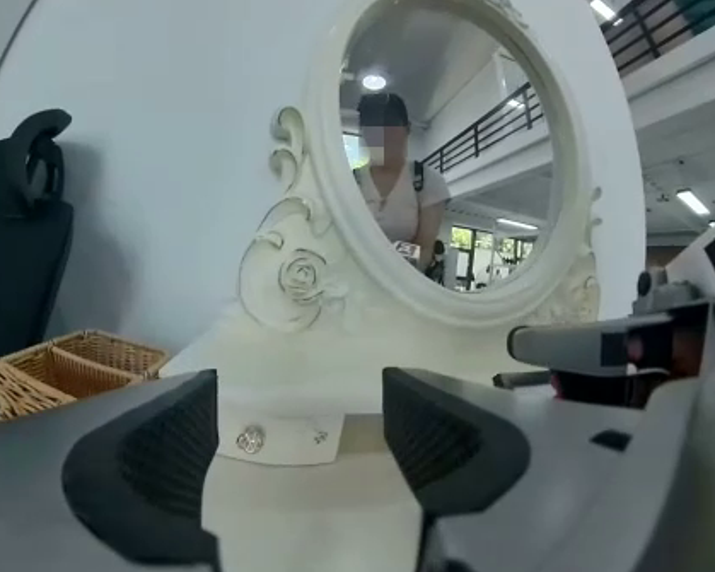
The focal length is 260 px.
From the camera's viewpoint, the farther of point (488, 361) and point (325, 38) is point (488, 361).
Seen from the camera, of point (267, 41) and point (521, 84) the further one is point (521, 84).
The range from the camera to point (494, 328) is 399 mm.
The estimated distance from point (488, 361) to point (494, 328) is 52 mm.
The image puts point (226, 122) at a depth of 311 mm.
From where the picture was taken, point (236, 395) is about 210 mm away.
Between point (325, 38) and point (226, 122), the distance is 206 mm.
